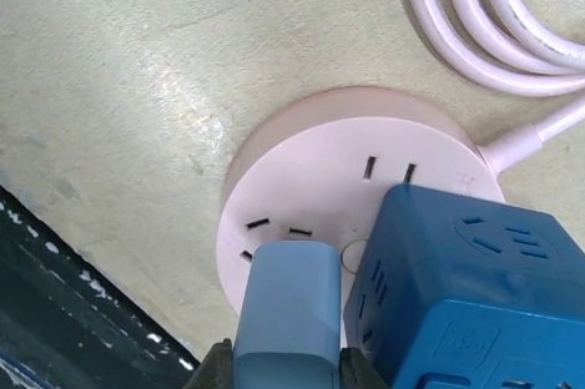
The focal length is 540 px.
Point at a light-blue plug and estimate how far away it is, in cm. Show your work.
Pixel: (286, 352)
Edge pixels: (236, 343), (339, 343)
Size in the image = 339 - 236 = 103 px
Actual size ≈ 2.6 cm
Distance from the camera = focal length × actual size / size in the image = 540 × 2.6 / 103 = 13.6 cm
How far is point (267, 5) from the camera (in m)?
0.168
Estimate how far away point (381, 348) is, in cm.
14.8
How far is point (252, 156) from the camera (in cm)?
17.4
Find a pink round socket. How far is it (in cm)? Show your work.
Pixel: (359, 140)
Edge pixels: (217, 266), (450, 118)
Size in the image = √((450 - 217)² + (266 - 118)²) = 276 px
Actual size ≈ 9.1 cm
Distance from the camera = focal length × actual size / size in the image = 540 × 9.1 / 276 = 17.8 cm
